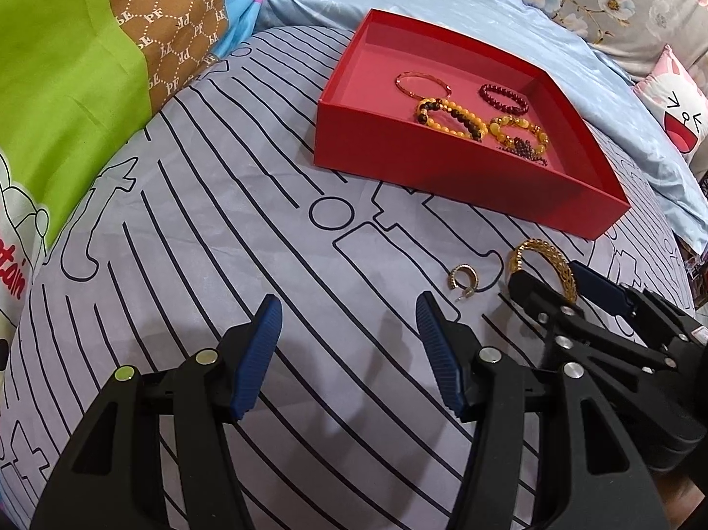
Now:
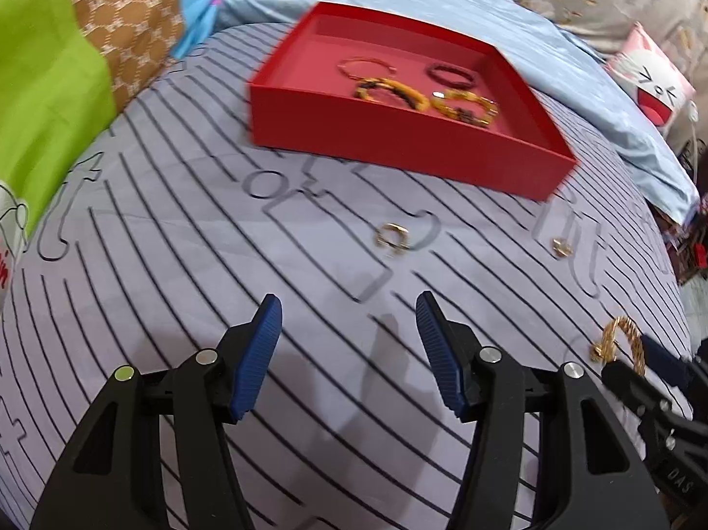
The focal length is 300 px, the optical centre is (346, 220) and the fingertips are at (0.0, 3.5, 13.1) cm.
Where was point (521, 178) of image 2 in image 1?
[575, 217]
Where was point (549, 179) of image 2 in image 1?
[602, 220]
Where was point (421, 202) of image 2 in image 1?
[488, 241]
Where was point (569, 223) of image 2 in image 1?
[611, 260]
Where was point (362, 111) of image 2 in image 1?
[427, 138]
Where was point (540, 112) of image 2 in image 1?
[595, 148]
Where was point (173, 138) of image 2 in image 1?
[221, 149]
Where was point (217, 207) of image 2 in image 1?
[277, 236]
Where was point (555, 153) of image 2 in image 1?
[610, 196]
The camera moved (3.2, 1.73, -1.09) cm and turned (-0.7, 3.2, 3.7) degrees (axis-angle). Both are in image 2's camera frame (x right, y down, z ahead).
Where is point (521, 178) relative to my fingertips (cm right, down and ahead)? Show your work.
In image 1: (575, 217)
Lens distortion: too large to triangulate
Depth ≈ 19.8 cm
Right of the camera ≈ 13.3 cm
Down from the camera ≈ -3.2 cm
From the fingertips = (right, down, depth) - fingertips = (13.3, -3.2, 19.8) - (0.0, 3.5, 13.1) = (13.3, -6.7, 6.7) cm
Between the fingers? no
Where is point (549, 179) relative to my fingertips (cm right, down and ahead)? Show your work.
In image 1: (602, 220)
Lens distortion: too large to triangulate
Depth ≈ 19.2 cm
Right of the camera ≈ 15.8 cm
Down from the camera ≈ -3.2 cm
From the fingertips = (right, down, depth) - fingertips = (15.8, -3.2, 19.2) - (0.0, 3.5, 13.1) = (15.8, -6.7, 6.1) cm
Between the fingers? no
